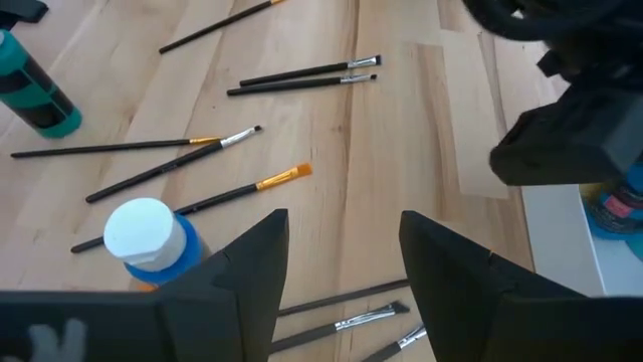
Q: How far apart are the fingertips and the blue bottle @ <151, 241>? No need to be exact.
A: 8 centimeters away.
